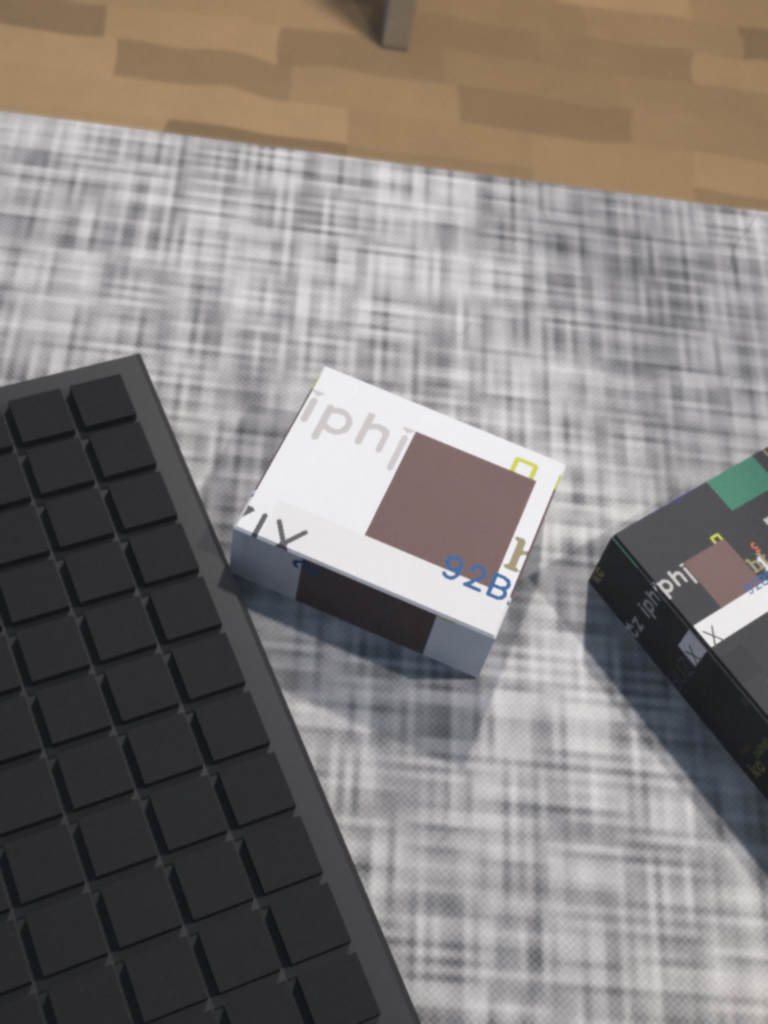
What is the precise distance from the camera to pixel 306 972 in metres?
0.353

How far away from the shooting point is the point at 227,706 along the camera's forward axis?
1.272 feet

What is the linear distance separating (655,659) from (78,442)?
185 millimetres

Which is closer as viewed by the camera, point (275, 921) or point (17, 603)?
point (275, 921)

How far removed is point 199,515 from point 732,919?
0.622 feet

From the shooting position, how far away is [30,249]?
0.485 metres

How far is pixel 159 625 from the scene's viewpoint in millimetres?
401

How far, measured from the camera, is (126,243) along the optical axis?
49.2 cm

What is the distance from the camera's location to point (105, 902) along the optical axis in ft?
1.165

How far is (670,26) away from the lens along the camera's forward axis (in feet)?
5.710

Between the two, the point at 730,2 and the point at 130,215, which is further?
the point at 730,2

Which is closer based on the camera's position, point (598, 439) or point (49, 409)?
point (49, 409)

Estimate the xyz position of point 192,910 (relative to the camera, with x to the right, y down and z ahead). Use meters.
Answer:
(-0.048, 0.100, 0.357)

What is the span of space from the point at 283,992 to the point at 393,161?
1301 millimetres

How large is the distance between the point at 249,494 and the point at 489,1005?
0.168 metres

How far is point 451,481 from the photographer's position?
42.5cm

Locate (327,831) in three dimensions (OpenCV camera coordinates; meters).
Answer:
(-0.015, 0.084, 0.376)

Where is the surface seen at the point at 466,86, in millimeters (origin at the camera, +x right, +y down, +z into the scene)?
(94, -487, 1631)

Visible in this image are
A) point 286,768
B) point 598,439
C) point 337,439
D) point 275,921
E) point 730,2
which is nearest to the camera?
point 275,921

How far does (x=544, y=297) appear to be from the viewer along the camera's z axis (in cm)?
50.6

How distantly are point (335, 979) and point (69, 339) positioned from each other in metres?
0.226

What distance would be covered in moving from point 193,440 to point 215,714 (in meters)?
0.103

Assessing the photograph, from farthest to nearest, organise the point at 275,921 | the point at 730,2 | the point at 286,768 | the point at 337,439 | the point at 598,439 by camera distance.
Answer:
the point at 730,2 → the point at 598,439 → the point at 337,439 → the point at 286,768 → the point at 275,921
